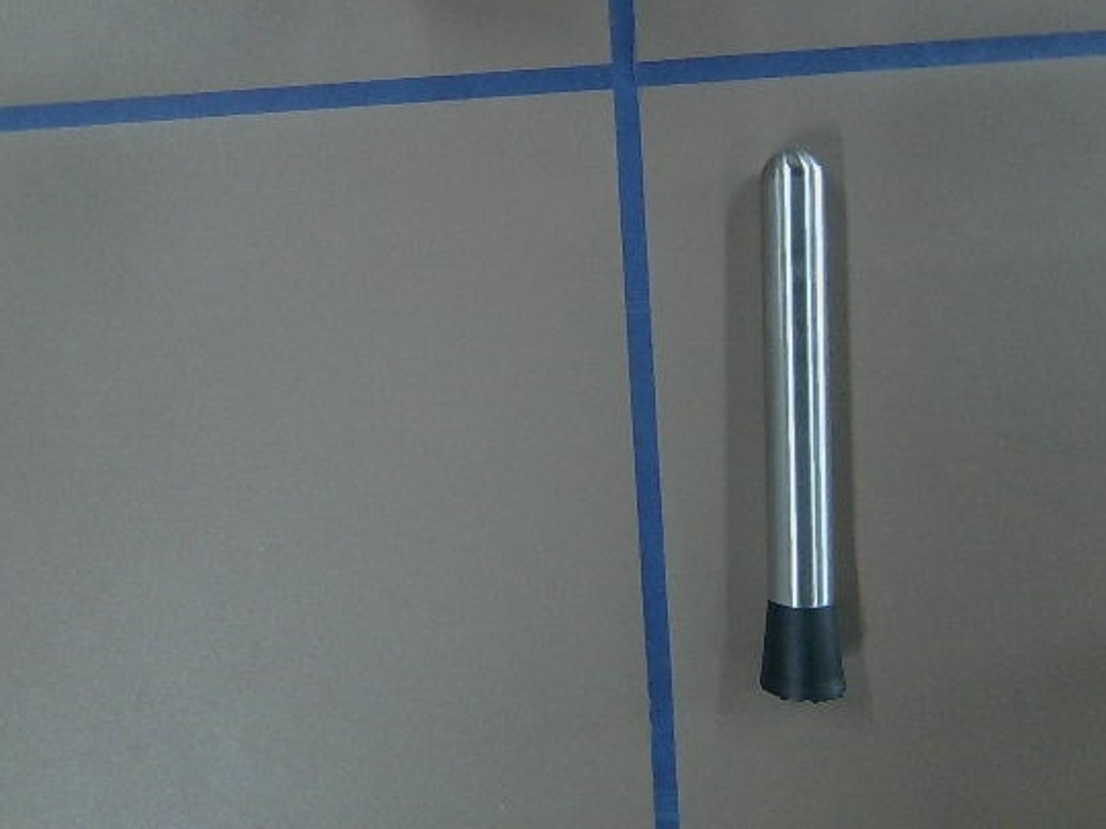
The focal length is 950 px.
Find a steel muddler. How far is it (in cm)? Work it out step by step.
Pixel: (799, 441)
Edge pixels: (802, 150), (802, 701)
Span in pixels = 701 − 150 = 551 px
Real span ≈ 21.0 cm
Distance from the camera = focal length × real span / span in pixels = 950 × 21.0 / 551 = 36.2 cm
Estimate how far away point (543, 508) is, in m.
0.387
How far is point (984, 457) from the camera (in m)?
0.380
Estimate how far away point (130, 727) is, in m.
0.399
